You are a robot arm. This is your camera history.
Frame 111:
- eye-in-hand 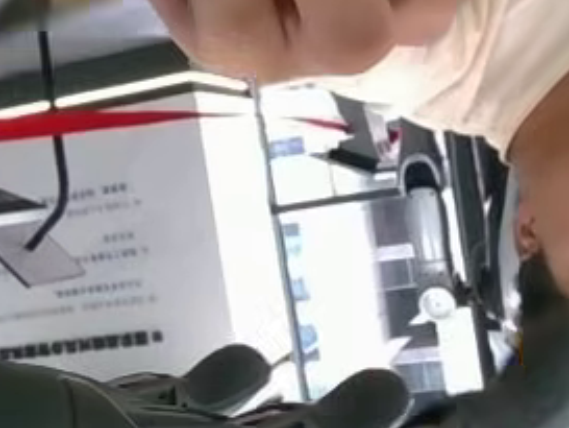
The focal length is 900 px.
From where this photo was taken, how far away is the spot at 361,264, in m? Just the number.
6.13
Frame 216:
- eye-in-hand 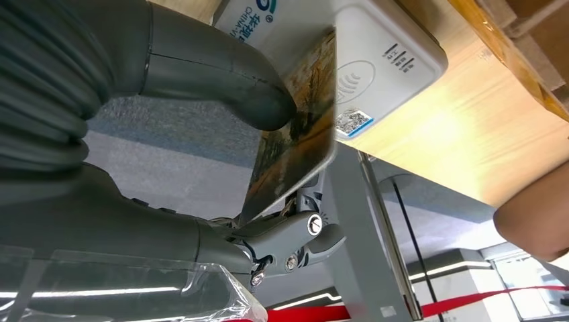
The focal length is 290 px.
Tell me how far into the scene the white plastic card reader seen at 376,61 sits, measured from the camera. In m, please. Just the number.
0.15
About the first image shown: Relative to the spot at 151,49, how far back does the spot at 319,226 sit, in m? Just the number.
0.84
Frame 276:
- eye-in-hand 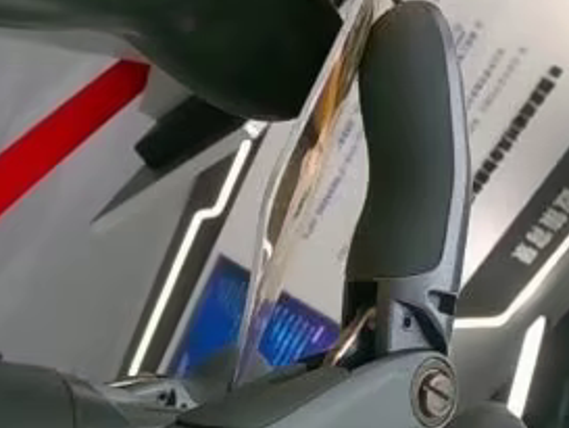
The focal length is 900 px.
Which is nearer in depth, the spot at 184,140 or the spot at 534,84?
spot at 184,140
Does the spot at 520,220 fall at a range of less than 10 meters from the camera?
yes
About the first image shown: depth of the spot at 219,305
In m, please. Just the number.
5.35
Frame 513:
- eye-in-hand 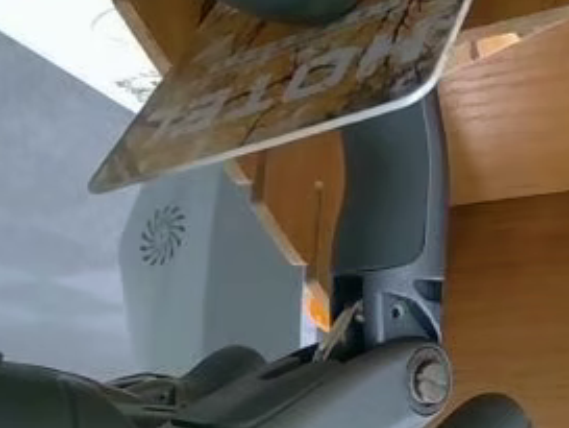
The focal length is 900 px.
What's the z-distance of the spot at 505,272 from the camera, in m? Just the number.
0.24
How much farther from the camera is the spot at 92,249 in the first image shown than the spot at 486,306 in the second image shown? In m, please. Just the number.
1.57
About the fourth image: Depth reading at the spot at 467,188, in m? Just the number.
0.25
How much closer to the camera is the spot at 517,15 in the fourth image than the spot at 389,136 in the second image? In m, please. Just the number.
0.12
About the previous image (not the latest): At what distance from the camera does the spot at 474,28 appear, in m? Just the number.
5.19
